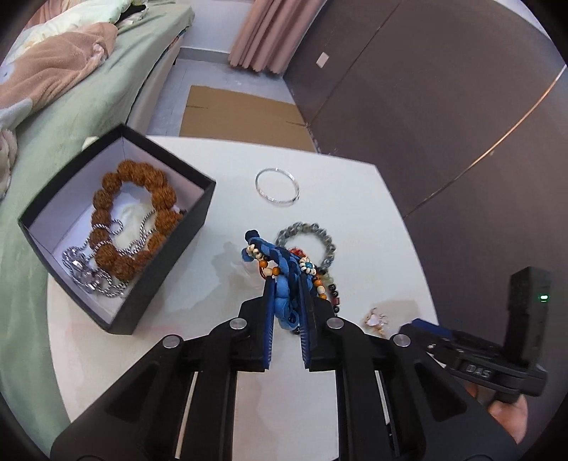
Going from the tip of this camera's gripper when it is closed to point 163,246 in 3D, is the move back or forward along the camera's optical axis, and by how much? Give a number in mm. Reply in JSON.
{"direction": "back", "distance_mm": 24}

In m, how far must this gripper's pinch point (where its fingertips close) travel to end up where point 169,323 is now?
0.092

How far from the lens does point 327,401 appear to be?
149 millimetres

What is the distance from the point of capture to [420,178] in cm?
60.9

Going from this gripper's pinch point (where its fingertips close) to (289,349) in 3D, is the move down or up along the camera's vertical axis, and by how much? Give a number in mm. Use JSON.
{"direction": "down", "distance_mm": 68}

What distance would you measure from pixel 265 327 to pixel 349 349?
3.3 cm

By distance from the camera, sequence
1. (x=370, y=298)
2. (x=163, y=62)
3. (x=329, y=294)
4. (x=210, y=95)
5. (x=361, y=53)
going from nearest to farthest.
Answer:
(x=329, y=294) → (x=370, y=298) → (x=163, y=62) → (x=361, y=53) → (x=210, y=95)

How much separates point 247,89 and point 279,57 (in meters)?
0.413

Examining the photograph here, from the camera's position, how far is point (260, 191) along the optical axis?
231 millimetres

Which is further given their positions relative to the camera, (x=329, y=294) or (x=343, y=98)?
(x=343, y=98)

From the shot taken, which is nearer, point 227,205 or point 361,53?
point 227,205

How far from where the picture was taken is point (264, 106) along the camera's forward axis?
113.0cm

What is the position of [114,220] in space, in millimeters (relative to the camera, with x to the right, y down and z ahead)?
(-143, -7, 143)

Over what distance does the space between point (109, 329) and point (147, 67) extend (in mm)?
635

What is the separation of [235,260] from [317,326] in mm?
120

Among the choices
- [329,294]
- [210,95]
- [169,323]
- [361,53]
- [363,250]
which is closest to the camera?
[169,323]

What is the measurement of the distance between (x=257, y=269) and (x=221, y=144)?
0.154 meters

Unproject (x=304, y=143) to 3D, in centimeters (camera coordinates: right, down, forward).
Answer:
(10.7, -44.3, 108.9)

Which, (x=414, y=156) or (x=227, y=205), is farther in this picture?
(x=414, y=156)

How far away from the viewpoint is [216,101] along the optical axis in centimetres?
98.9

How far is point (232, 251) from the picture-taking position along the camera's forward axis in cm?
18.7

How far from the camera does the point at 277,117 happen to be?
1.112 m

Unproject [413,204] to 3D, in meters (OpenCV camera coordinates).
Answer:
(0.433, -0.080, 0.638)

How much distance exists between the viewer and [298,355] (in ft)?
0.539

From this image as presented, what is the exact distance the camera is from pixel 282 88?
1354 millimetres

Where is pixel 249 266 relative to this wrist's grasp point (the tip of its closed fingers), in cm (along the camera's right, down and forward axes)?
(-3.0, -0.1, 5.7)

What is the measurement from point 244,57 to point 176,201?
1.532 metres
